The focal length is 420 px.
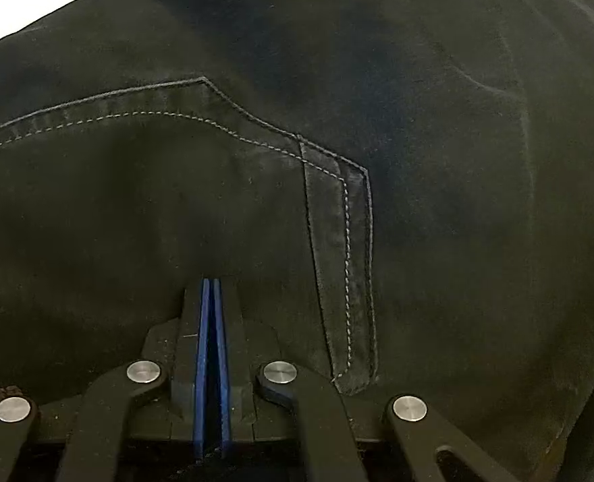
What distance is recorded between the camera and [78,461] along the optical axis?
51 millimetres

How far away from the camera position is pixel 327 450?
6.2 cm

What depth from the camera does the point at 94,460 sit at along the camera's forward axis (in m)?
0.052

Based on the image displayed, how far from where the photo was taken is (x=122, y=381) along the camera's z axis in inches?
2.84

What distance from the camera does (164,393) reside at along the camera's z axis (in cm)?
7.6
